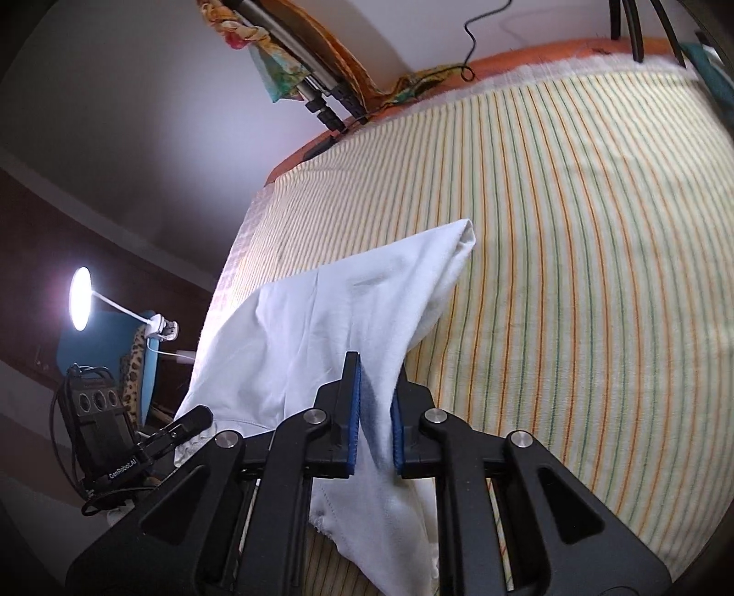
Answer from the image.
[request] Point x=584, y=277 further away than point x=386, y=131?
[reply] no
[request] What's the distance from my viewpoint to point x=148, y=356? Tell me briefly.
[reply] 60.3 cm or so.
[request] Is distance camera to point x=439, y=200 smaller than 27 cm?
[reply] yes
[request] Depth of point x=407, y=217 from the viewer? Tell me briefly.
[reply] Roughly 20.3 cm from the viewpoint.
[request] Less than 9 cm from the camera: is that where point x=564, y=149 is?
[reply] no
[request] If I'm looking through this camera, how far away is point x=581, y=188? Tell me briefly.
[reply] Close to 14.5 cm.
